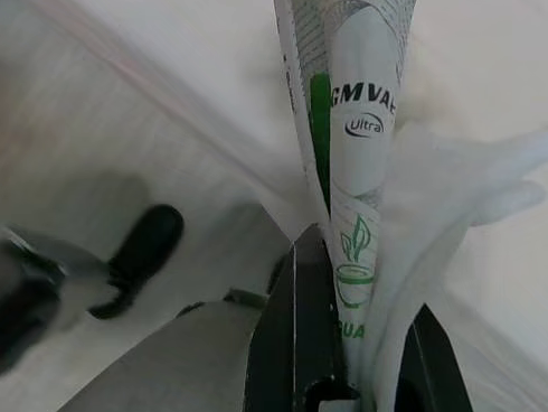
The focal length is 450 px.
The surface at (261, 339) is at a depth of 7cm.
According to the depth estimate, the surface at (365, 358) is 7cm from the camera.
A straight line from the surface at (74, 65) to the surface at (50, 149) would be 13cm long.
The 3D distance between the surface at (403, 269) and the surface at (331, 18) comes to 4cm.
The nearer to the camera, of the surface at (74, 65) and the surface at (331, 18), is the surface at (331, 18).
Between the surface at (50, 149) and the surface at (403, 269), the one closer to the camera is the surface at (403, 269).
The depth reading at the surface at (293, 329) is 7cm.
